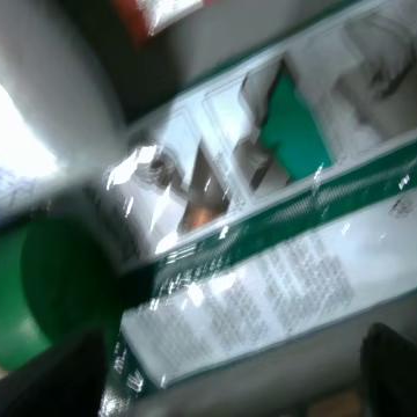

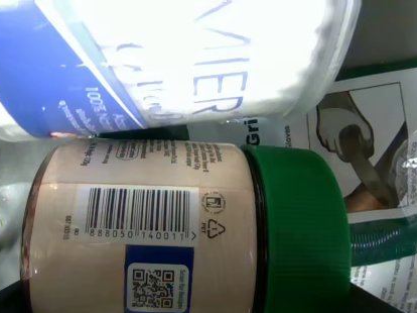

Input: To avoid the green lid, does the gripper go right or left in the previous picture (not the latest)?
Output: Right
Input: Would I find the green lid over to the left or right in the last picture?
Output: Right
